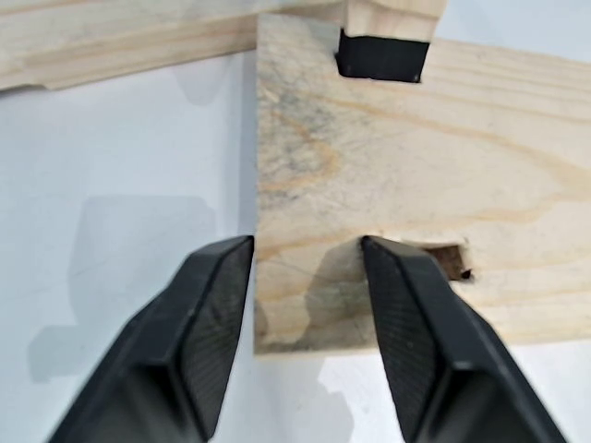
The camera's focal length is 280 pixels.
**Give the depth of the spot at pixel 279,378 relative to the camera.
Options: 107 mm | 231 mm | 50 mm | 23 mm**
107 mm

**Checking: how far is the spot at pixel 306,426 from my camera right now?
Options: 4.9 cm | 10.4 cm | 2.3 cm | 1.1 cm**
10.4 cm

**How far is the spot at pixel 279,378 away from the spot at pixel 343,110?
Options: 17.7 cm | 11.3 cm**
11.3 cm

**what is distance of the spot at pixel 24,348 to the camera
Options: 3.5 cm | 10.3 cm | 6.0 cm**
10.3 cm

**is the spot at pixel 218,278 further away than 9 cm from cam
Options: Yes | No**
No

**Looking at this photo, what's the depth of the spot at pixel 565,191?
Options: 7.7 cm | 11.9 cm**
11.9 cm

